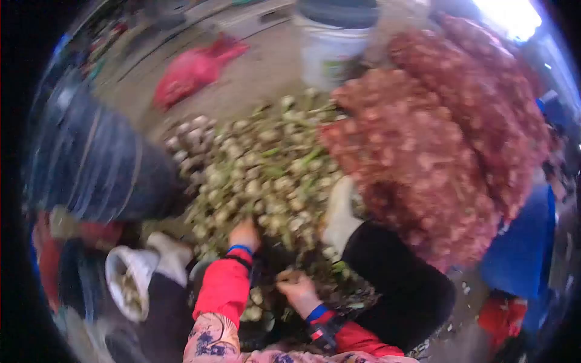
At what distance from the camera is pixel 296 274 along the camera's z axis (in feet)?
1.362

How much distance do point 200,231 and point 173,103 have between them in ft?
2.356

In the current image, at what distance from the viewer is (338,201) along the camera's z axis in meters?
0.605

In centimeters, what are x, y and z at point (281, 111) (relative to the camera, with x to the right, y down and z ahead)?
(-11.1, -31.3, 73.3)

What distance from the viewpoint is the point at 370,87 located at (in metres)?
0.470

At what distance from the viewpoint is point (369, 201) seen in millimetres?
612

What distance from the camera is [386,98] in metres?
0.440

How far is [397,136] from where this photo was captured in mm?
441

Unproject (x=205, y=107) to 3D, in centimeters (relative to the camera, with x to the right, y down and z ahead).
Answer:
(-49.1, -37.8, 74.2)

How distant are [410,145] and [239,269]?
1.644 feet

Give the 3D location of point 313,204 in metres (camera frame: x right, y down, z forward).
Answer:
(0.019, 0.061, 0.666)

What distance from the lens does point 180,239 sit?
2.058ft

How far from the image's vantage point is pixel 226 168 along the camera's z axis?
24.35 inches

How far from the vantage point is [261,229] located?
1.913 feet

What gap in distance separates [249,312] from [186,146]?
70.2 cm
